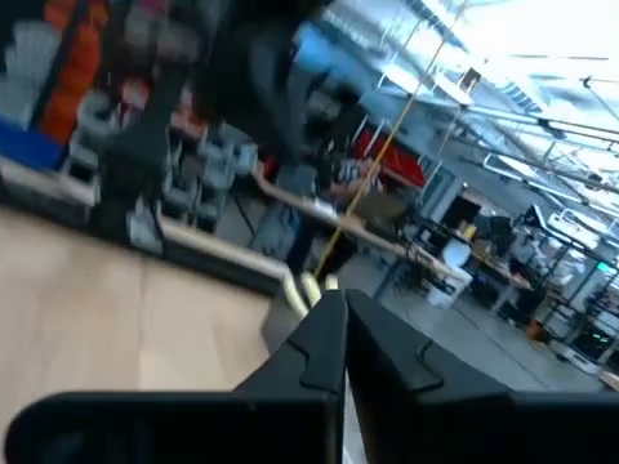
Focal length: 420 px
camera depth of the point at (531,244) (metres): 5.09
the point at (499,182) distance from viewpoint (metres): 5.24
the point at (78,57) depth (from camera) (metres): 2.11
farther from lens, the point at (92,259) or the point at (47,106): point at (47,106)
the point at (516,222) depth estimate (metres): 5.18
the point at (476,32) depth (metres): 4.38
